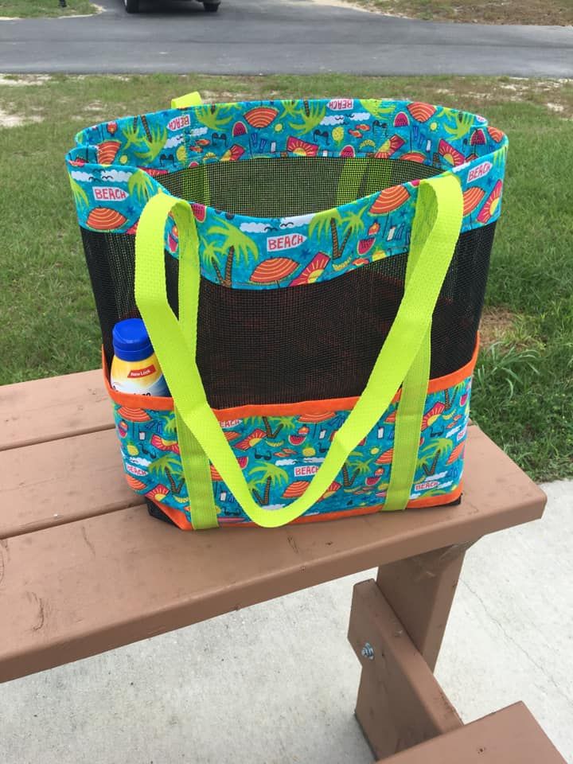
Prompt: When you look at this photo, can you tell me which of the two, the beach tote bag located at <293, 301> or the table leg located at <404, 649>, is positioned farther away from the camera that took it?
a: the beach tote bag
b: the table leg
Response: b

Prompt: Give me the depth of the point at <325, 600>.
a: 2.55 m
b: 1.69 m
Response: b

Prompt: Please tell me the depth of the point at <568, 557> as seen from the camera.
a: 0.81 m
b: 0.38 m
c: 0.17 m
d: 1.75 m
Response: d

